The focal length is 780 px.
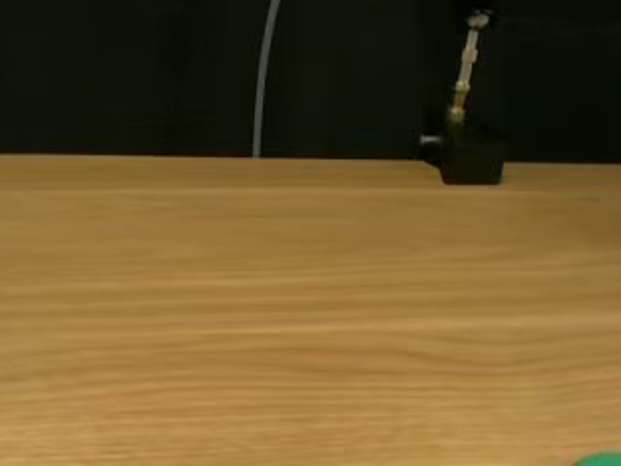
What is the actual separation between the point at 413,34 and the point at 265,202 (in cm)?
23.4

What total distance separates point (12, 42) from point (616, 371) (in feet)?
1.632

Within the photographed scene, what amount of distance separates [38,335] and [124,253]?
0.319ft

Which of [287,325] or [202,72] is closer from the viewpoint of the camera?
[287,325]

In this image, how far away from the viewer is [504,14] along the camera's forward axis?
725 mm

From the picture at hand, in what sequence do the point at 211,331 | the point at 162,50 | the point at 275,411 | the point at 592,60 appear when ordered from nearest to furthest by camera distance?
the point at 275,411 < the point at 211,331 < the point at 162,50 < the point at 592,60

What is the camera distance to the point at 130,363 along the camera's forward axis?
1.191 feet

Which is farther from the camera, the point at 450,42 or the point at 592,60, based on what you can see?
the point at 592,60

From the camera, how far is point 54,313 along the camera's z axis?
39.2cm

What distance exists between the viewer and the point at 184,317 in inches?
15.88

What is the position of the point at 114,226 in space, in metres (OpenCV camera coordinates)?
(-0.125, -0.004, 0.489)

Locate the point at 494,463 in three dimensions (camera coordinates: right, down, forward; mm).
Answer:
(78, 98, 333)

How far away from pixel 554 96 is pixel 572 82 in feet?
0.063

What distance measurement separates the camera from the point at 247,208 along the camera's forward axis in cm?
53.4

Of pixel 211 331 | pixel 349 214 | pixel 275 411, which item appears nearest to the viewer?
pixel 275 411

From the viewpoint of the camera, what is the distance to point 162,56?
0.653m

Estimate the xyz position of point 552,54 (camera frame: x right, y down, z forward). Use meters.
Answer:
(0.215, -0.158, 0.747)

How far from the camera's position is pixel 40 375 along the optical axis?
1.130 ft

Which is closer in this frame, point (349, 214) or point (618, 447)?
point (618, 447)

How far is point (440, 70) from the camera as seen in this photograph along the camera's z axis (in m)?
0.706

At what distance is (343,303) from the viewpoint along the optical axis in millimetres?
436

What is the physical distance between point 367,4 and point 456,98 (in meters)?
0.112

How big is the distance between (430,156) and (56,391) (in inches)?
15.37
